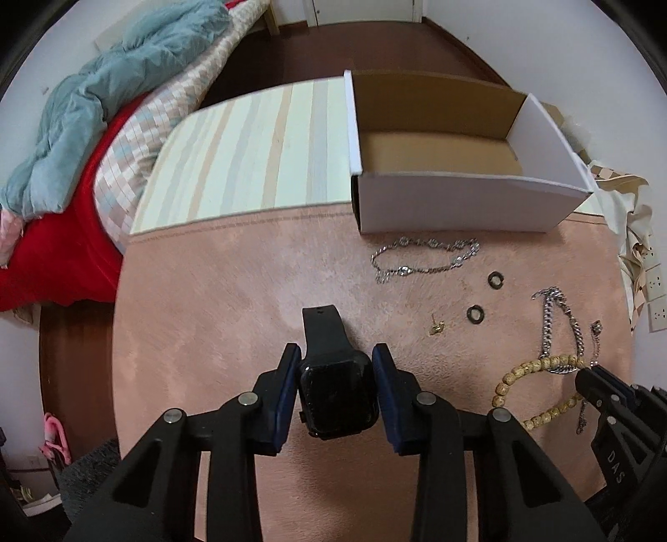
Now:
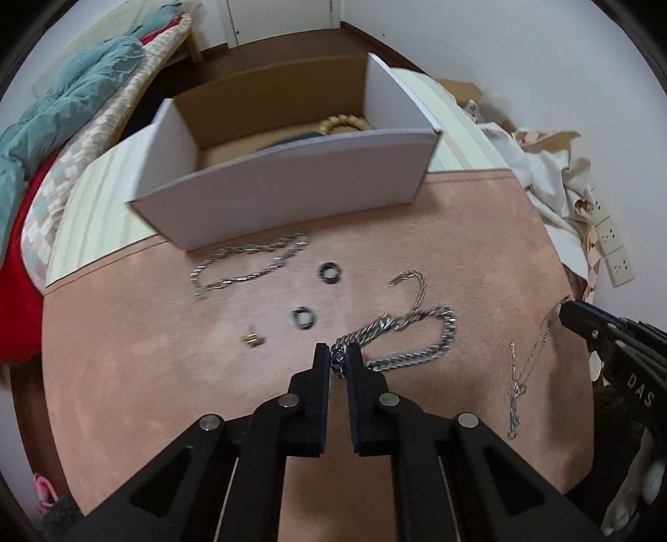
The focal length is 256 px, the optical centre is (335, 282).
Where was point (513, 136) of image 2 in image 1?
[589, 168]
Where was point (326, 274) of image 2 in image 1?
[494, 280]
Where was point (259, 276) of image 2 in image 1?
[440, 271]
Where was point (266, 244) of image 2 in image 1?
[447, 244]
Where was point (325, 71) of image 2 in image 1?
[492, 96]
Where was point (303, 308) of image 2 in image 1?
[477, 306]
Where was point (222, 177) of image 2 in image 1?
[458, 182]
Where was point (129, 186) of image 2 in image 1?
[264, 145]
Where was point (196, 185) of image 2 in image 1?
[434, 180]
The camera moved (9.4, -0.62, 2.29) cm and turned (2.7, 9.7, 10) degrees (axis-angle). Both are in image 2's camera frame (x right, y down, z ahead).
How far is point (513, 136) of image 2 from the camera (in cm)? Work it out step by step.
Same point in image 1: (589, 168)
Lens distortion: too large to triangulate
Depth ≈ 52.9 cm
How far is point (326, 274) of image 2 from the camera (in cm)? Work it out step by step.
Same point in image 1: (494, 280)
Lens distortion: too large to triangulate
Depth ≈ 16.4 cm
